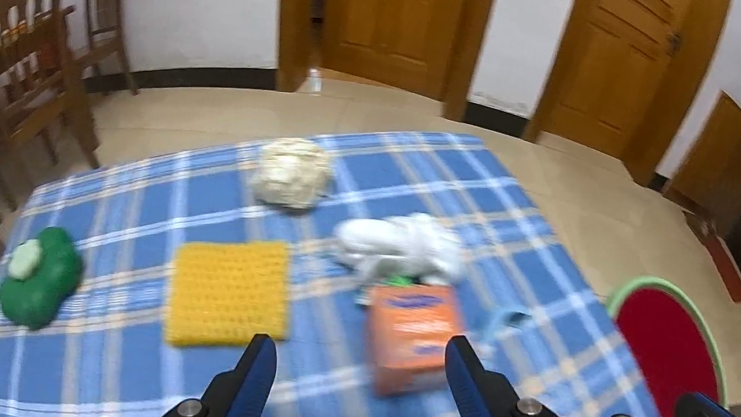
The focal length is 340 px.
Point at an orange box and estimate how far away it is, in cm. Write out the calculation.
Pixel: (412, 322)
Endpoints: (414, 285), (416, 389)
Size in pixels = √((416 - 414)² + (389 - 285)²) = 104 px
True size ≈ 5.7 cm
Distance = focal length × true size / size in pixels = 340 × 5.7 / 104 = 18.6 cm
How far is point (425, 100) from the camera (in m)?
1.724
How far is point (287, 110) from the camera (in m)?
1.499
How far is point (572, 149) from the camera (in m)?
1.665
